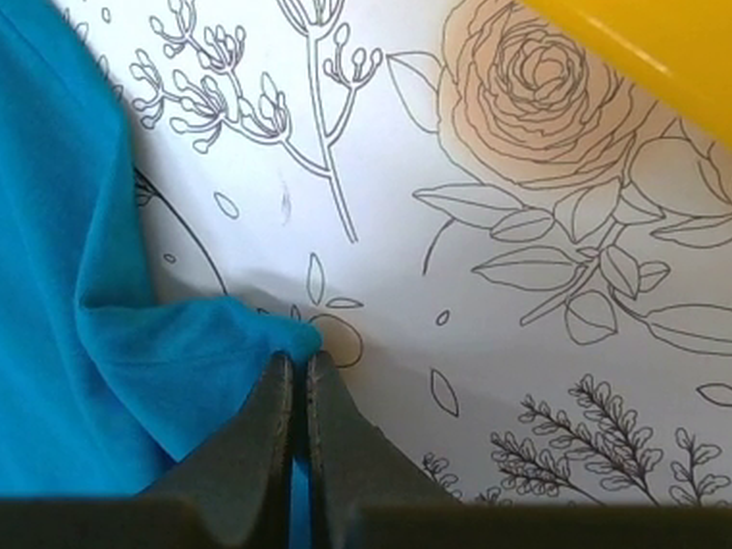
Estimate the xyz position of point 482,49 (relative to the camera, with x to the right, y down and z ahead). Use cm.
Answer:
(1.9, -3.8, 12.9)

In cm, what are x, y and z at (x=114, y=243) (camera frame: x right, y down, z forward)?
(-5.4, -0.7, 15.8)

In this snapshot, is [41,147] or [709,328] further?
[41,147]

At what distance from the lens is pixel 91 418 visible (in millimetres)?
173

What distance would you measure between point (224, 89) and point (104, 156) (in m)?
0.033

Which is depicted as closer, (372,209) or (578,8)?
(578,8)

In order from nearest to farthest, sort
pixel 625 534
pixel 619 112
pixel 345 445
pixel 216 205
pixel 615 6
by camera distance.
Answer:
pixel 625 534 → pixel 615 6 → pixel 345 445 → pixel 619 112 → pixel 216 205

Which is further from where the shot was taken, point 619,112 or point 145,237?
point 145,237

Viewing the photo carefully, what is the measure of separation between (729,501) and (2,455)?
0.169m

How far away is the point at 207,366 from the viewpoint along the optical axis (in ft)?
0.517

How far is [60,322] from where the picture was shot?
0.170 m

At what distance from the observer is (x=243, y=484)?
0.268 feet

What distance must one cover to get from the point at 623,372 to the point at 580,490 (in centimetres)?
2.4

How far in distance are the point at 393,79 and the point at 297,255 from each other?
39 mm

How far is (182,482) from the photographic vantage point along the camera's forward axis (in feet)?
0.270

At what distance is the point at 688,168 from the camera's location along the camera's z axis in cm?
12.2

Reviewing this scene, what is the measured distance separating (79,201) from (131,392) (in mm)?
44

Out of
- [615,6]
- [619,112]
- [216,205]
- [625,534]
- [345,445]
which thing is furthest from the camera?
[216,205]

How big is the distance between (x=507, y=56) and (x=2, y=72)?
0.111m

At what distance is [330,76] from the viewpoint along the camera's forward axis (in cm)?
14.0

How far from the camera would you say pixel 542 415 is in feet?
0.461

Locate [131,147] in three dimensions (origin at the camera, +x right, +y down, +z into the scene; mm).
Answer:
(-51, -27, 160)

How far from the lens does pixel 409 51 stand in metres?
0.134
